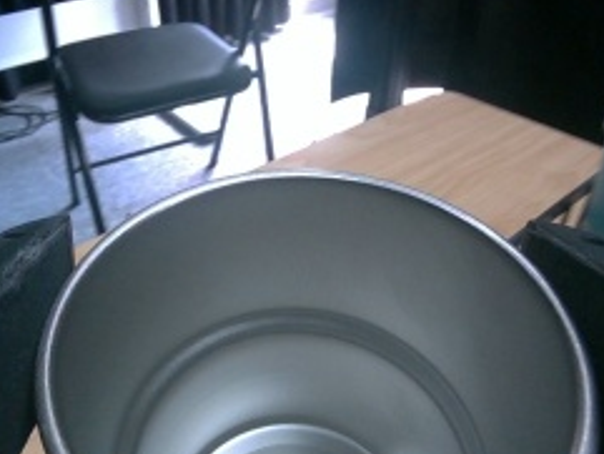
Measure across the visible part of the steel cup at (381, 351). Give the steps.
Real size ≈ 7.0 cm
Edges: (38, 351), (585, 351)
Size in pixels = 585 - 38 = 547 px
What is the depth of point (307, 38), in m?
2.461
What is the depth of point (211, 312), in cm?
10.2
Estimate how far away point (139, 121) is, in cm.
184.5
